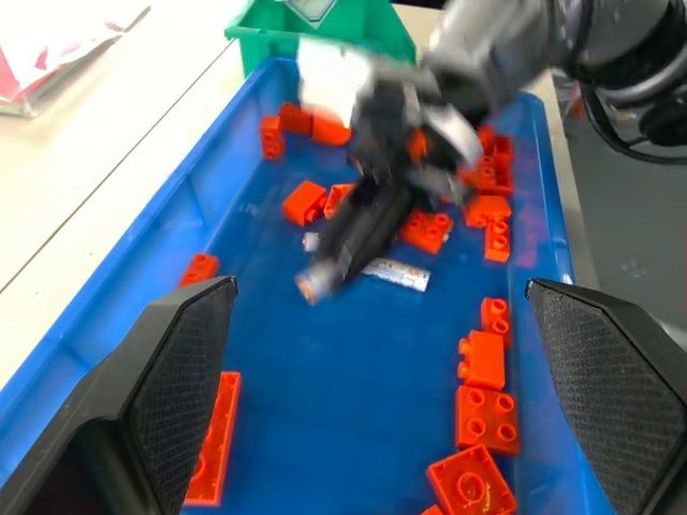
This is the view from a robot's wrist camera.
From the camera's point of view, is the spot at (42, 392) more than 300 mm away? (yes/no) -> No.
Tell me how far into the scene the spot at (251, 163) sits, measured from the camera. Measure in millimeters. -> About 331 mm.
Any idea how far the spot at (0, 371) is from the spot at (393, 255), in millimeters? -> About 234 mm.
